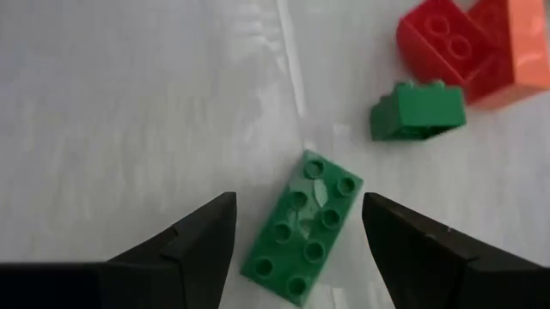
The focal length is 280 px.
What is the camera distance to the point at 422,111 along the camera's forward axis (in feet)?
0.43

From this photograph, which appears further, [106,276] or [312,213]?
[312,213]

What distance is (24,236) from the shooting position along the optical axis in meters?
0.14

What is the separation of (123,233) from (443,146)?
0.598ft

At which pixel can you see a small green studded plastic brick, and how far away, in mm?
[302, 225], 127 mm

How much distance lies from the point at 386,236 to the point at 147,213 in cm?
11.4

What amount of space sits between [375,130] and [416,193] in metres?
0.04

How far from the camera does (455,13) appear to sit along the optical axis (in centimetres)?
15.2

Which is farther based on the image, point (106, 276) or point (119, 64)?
point (119, 64)

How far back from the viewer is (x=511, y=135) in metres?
0.17

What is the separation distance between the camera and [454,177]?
0.526 ft

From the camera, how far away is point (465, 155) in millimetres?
163

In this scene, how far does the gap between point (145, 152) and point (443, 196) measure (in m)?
0.17

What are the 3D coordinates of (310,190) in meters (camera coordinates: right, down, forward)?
(0.017, 0.017, 0.130)

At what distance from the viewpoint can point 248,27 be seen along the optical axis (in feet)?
0.55

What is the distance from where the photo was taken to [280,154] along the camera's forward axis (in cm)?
15.4

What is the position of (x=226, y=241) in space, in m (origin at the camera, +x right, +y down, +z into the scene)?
(-0.015, 0.027, 0.088)
